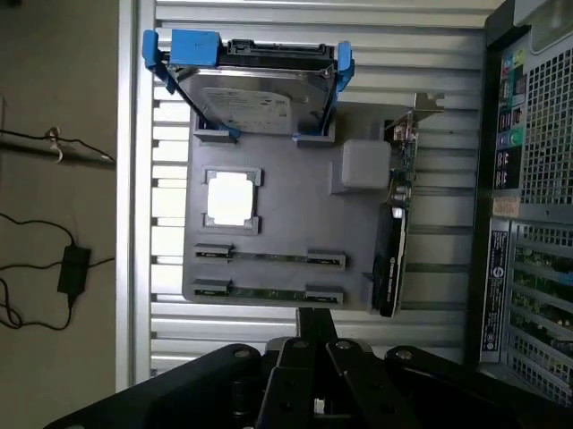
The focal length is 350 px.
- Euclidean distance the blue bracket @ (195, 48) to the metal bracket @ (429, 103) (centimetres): 14.8
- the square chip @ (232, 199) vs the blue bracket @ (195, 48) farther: square chip
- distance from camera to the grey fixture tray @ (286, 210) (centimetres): 35.0
